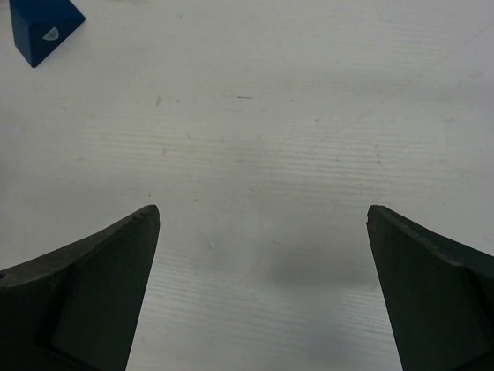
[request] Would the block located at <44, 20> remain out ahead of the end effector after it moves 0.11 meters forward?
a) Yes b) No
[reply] a)
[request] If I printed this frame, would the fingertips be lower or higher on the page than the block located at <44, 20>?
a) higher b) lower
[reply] b)
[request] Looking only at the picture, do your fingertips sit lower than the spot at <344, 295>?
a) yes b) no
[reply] b)
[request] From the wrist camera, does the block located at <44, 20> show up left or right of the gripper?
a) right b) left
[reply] b)
